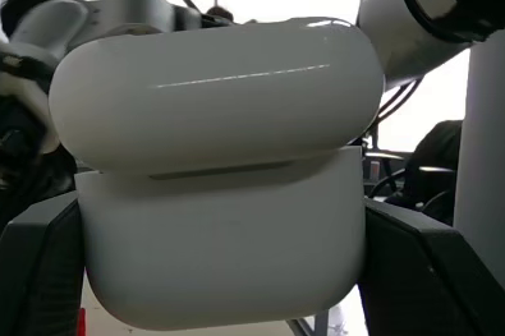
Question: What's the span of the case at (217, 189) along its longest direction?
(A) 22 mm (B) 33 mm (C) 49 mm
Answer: C

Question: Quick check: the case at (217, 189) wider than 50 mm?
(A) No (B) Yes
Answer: A

